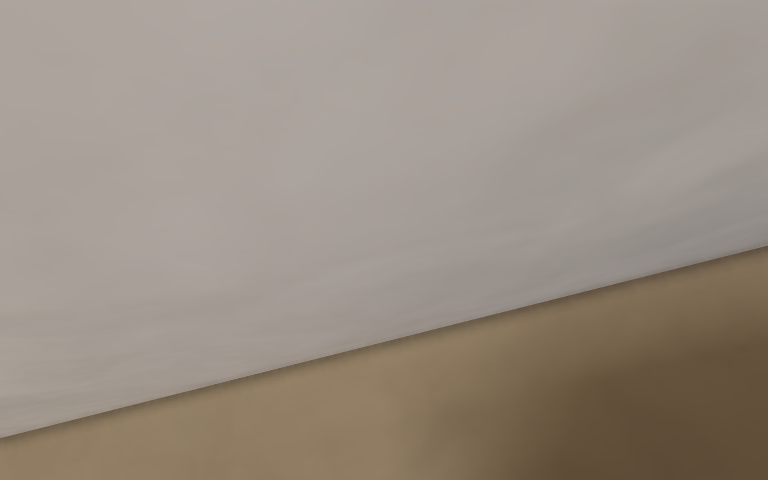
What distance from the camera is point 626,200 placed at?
0.56m

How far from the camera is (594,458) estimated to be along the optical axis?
1091 mm

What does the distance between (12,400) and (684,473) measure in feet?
4.71

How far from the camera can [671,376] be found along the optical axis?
3.662 feet

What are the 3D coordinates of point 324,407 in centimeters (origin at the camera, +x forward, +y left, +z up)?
(123.7, 16.1, -45.5)

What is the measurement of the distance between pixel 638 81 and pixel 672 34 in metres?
0.04

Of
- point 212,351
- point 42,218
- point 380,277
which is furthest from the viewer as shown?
point 212,351

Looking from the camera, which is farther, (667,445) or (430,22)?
(667,445)

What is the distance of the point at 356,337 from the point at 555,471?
0.58 m

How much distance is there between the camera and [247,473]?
1.22 meters

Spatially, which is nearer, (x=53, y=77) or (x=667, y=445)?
(x=53, y=77)

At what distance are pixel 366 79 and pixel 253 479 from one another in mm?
1250

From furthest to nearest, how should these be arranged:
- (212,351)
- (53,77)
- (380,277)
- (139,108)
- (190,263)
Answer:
(212,351) → (380,277) → (190,263) → (139,108) → (53,77)

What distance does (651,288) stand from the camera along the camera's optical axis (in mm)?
1185

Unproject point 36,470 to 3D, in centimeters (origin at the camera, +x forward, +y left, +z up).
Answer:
(132.3, 100.9, -66.9)

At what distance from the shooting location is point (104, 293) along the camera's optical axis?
462 millimetres

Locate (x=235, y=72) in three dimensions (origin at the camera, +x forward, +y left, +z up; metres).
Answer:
(0.225, 0.073, 0.083)

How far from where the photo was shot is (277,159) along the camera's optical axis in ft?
1.00

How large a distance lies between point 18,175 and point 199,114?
0.12 meters

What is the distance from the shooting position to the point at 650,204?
1.952ft

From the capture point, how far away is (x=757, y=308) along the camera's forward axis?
112.9 centimetres

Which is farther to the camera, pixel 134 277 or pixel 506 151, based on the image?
pixel 134 277

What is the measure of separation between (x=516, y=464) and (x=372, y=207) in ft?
3.19
